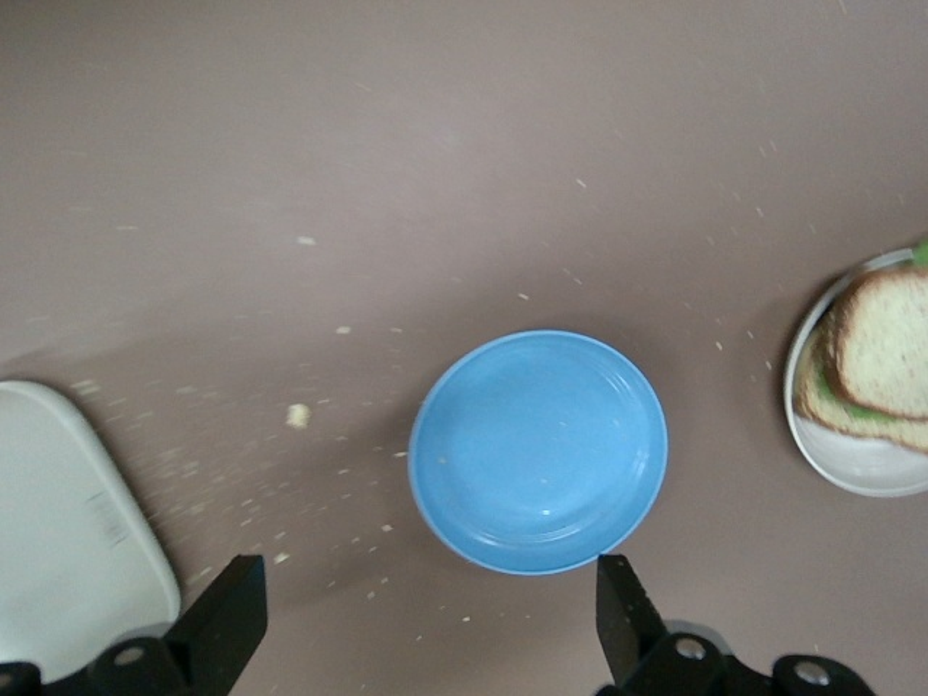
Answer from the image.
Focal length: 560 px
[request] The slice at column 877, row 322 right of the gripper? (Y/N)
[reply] Y
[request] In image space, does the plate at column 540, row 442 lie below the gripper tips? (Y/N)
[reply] N
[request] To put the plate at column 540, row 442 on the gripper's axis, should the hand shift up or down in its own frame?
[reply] down
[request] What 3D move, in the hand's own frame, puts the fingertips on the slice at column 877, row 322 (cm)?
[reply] 29.9 to the right, 6.4 up, 23.6 forward
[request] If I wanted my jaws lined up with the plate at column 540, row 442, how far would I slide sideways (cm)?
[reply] 6.6 to the right
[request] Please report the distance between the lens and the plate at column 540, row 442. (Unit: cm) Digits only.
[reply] 44.5
